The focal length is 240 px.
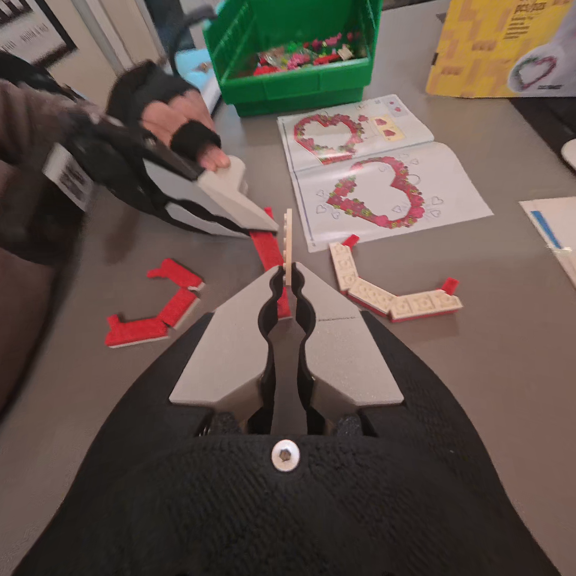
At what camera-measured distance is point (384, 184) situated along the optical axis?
0.252m

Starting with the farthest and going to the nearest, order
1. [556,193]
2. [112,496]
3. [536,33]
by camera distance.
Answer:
[536,33] → [556,193] → [112,496]

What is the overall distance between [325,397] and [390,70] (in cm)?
51.5

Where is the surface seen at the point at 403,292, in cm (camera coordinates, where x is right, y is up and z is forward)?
(9.2, -0.3, 19.3)

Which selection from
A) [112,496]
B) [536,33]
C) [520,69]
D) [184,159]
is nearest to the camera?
[112,496]

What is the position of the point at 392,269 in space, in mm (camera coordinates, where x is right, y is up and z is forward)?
(89, 15, 205)

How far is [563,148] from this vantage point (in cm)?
23.9

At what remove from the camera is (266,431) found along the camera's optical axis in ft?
0.518

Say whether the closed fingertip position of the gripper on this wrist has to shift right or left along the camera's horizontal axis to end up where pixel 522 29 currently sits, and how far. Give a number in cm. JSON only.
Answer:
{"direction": "right", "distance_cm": 24.6}

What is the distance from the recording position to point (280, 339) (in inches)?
7.41

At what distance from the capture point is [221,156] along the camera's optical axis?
0.618 ft

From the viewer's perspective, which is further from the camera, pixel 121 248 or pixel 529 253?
pixel 121 248

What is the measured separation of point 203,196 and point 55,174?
0.333 feet

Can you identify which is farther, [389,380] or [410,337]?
[410,337]

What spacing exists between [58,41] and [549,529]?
1342 millimetres

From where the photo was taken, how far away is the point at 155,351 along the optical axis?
19.8cm

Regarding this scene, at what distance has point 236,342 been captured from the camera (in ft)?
0.270

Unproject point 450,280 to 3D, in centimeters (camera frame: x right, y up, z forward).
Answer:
(12.4, 0.6, 18.4)

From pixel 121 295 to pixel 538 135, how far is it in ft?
1.524

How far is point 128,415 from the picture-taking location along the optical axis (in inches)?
2.41

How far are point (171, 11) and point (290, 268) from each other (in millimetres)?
5353

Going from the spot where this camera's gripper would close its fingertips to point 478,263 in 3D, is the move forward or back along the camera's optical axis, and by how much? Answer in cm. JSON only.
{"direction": "forward", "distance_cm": 4.4}

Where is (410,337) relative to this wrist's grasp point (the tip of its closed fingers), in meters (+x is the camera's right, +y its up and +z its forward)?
(0.089, -0.050, 0.022)

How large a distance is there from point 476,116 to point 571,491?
1.195 feet

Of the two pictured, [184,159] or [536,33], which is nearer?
[184,159]

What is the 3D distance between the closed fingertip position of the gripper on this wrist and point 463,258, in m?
0.154

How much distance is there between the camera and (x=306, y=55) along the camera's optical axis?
0.439 metres
